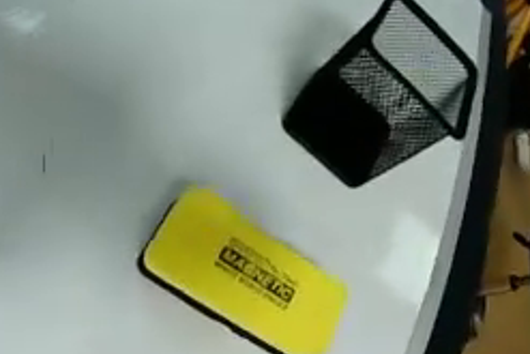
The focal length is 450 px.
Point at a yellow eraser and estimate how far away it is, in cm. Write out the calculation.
Pixel: (209, 254)
Edges: (221, 319), (273, 240)
Span in pixels = sqrt((273 - 221)^2 + (319 - 240)^2) = 95 px
Physical span ≈ 5.0 cm
Depth = focal length * physical span / span in pixels = 450 * 5.0 / 95 = 23.7 cm
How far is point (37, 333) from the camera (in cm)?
20.7
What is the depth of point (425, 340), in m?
0.287
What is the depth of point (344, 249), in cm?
28.4
